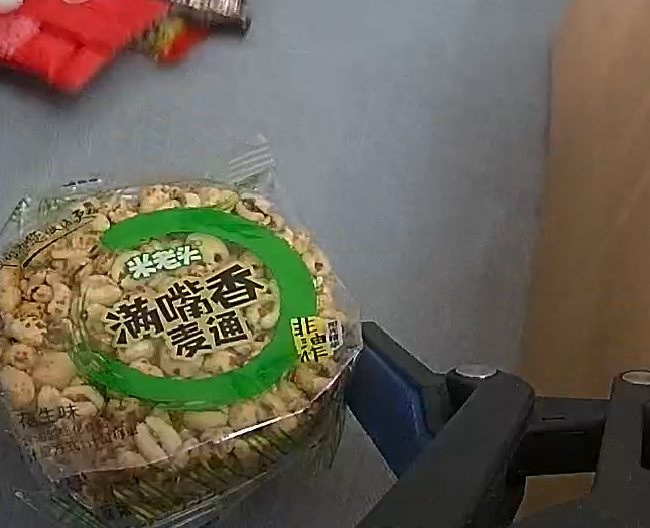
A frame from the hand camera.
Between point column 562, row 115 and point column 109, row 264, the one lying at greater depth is point column 562, row 115.
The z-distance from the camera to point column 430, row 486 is 7.4 cm.
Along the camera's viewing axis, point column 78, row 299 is 11.3 cm out.
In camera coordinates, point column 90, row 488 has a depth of 10.6 cm.
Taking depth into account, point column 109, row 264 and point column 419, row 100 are 19.7 cm apart.
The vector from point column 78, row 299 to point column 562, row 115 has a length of 21.7 cm.
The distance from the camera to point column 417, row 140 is 27.3 cm.
